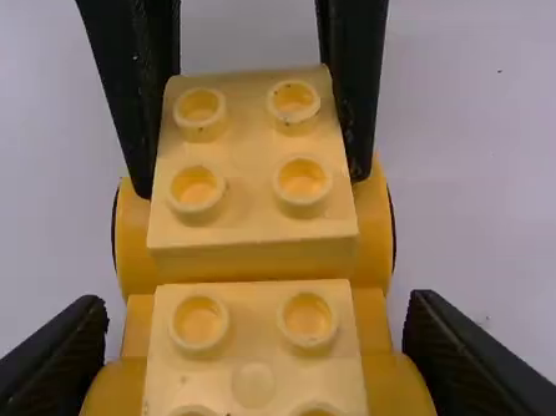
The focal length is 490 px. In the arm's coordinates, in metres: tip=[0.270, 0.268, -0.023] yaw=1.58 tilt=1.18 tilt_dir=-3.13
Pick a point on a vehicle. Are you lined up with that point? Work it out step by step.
Vehicle: at (253, 346)
Spot straight below the gripper: (261, 321)
Gap right in the image ≈ 0.000 m
Gap up in the image ≈ -0.013 m
Image right, in the arm's axes = (cos(yaw), sin(yaw)) = (cos(1.58), sin(1.58)) = (-0.009, 1.000)
Image up, in the arm's axes = (-sin(yaw), cos(yaw)) = (-1.000, -0.009)
Move = gap right · image right + gap up · image up = 0.000 · (-0.009, 1.000) + (-0.013) · (-1.000, -0.009) = (0.013, 0.000) m
Target = tip + move = (0.270, 0.268) + (0.013, 0.000) = (0.283, 0.268) m
Distance to move = √(0.013² + 0.000²) = 0.013 m
Lined up (within 0.02 m)? 0.013 < 0.02, so yes
